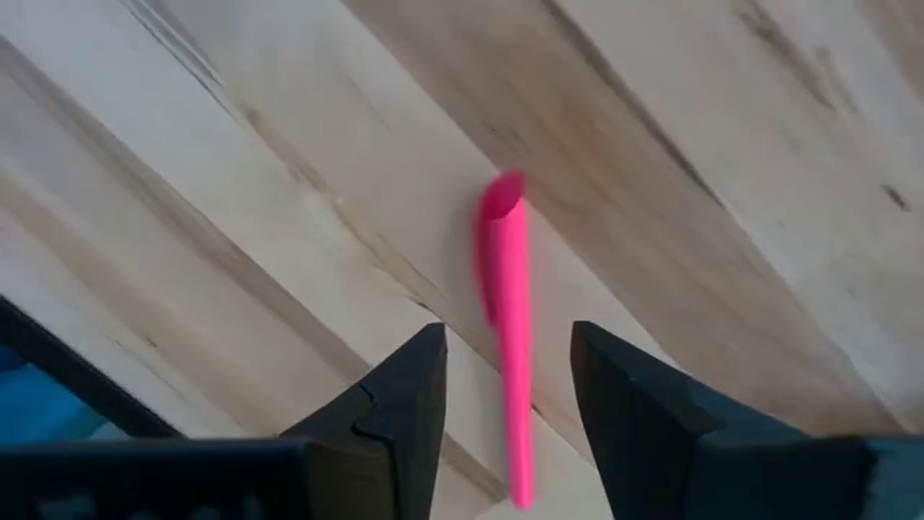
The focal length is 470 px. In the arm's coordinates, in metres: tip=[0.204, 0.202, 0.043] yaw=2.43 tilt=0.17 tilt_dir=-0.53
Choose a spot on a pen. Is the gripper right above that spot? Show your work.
Pen: at (504, 332)
Where the gripper would land: (529, 261)
Error right in the picture ≈ -0.008 m
Error up in the picture ≈ -0.028 m
Picture right, in the arm's axes = (cos(yaw), sin(yaw)) = (cos(2.43), sin(2.43)) = (-0.757, 0.653)
Picture up, in the arm's axes = (-sin(yaw), cos(yaw)) = (-0.653, -0.757)
Move = error right × picture right + error up × picture up = -0.008 × (-0.757, 0.653) + (-0.028) × (-0.653, -0.757) = (0.024, 0.016) m
New position = tip + move = (0.204, 0.202) + (0.024, 0.016) = (0.228, 0.218) m
Length of the move = √(0.024² + 0.016²) = 0.029 m
Lined up (within 0.02 m)? 0.029 ≥ 0.02, so no
